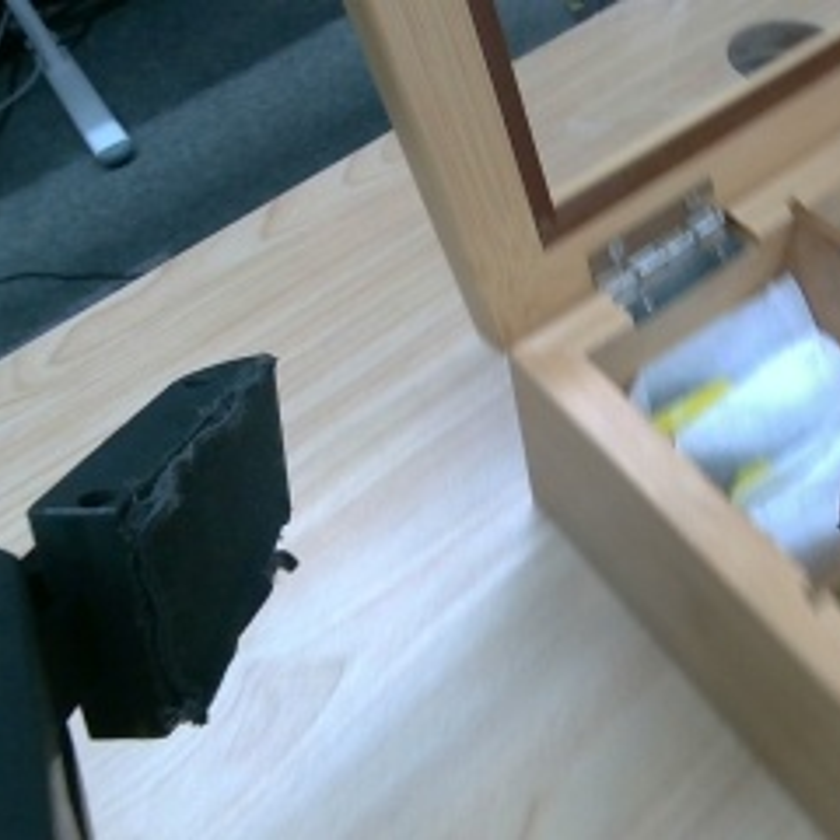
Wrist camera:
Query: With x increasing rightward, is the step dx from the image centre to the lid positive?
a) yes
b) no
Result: a
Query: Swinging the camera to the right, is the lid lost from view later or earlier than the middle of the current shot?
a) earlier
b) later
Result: b
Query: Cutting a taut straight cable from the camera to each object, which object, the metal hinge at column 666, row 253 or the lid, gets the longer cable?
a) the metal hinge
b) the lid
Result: b
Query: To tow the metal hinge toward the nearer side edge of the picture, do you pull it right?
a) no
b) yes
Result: b
